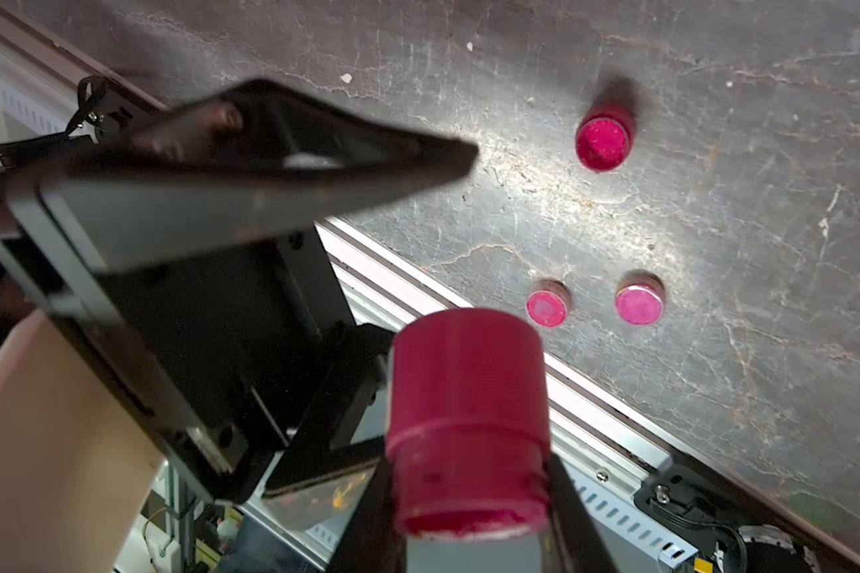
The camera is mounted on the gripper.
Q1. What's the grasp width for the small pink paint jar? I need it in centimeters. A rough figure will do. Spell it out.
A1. three centimetres

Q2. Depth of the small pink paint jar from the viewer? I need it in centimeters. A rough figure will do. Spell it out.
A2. eight centimetres

